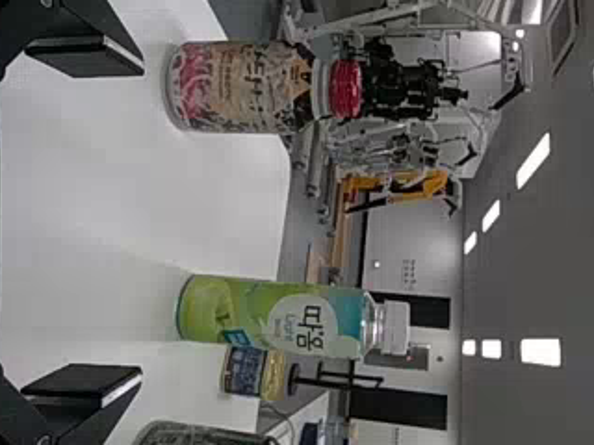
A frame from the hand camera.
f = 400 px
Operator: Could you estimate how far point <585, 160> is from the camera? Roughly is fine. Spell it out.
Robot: three hundred sixty-one centimetres
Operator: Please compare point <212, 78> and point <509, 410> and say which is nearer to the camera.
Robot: point <212, 78>
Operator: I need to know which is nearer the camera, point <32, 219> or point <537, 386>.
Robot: point <32, 219>
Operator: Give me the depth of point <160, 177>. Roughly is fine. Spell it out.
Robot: thirty centimetres
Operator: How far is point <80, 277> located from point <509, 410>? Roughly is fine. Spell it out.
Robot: six hundred fifty-three centimetres
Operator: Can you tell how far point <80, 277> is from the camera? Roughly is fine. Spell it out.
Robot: twenty-four centimetres
